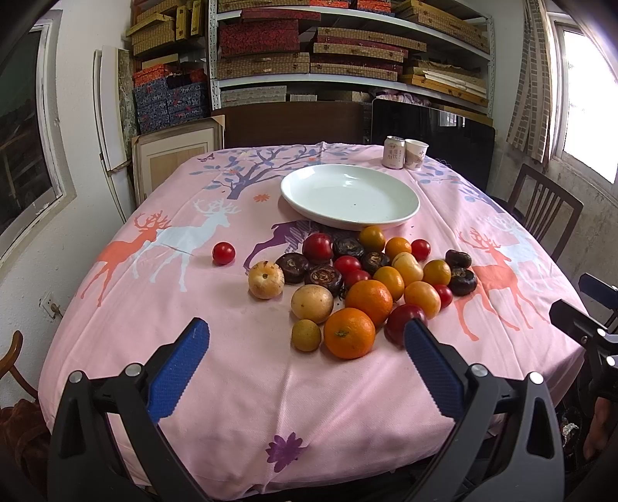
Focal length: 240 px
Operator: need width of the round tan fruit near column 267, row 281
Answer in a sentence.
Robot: The width of the round tan fruit near column 267, row 281 is 3.8 cm.
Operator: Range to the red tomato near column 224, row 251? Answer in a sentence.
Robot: The photo places the red tomato near column 224, row 251 at a depth of 29.4 cm.
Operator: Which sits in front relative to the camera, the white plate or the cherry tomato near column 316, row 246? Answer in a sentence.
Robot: In the comparison between the white plate and the cherry tomato near column 316, row 246, the closer to the camera is the cherry tomato.
